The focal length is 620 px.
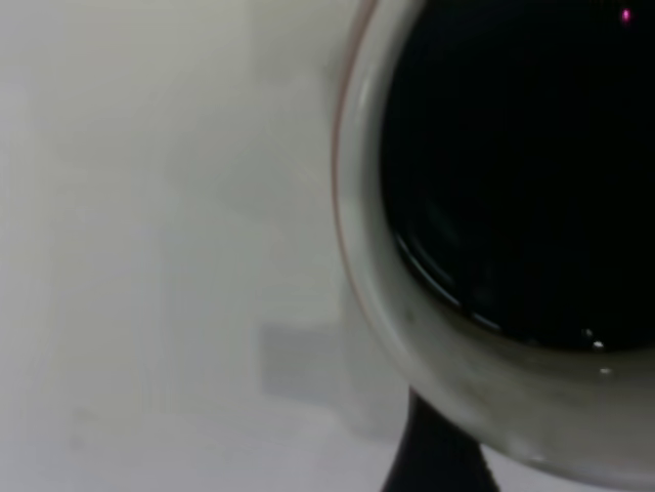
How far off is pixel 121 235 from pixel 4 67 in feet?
0.194

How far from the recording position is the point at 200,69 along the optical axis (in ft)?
0.585

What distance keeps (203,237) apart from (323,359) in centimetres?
5.4

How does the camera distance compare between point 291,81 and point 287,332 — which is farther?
point 287,332

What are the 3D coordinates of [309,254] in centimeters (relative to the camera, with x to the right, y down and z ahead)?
(-0.8, 0.0, 18.9)

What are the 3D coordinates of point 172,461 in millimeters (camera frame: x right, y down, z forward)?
(-57, 73, 222)

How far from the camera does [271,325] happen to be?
0.653ft

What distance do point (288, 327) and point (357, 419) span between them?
3.8 cm

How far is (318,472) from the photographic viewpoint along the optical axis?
21.3cm

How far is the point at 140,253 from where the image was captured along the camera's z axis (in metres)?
0.198

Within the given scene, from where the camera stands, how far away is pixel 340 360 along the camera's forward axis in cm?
19.9

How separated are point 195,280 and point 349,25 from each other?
0.089m

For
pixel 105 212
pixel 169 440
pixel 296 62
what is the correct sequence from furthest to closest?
pixel 169 440 → pixel 105 212 → pixel 296 62

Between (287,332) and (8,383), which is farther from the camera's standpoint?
(8,383)

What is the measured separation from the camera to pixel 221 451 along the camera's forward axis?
21.7cm

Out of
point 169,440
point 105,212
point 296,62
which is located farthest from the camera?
point 169,440

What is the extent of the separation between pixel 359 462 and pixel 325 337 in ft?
0.152

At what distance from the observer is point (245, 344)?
203 mm

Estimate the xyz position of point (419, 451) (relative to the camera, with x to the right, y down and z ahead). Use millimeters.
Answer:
(12, 28, 90)

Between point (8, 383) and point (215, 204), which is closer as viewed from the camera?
point (215, 204)

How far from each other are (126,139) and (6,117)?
39mm

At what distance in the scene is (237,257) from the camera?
0.193 metres

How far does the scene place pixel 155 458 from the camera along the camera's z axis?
222 mm
